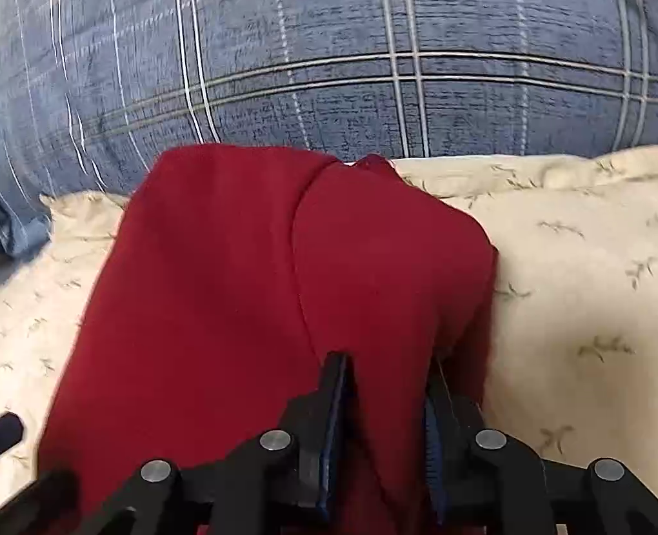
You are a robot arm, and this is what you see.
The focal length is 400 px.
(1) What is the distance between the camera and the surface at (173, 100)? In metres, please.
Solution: 0.281m.
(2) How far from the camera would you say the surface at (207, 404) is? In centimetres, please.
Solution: 12.6cm.
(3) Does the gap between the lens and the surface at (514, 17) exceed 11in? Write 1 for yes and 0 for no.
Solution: 0
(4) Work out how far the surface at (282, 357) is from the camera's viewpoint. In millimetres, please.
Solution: 135mm.
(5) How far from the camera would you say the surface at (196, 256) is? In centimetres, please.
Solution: 17.3cm.
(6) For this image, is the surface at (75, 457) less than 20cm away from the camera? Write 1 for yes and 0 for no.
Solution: 1
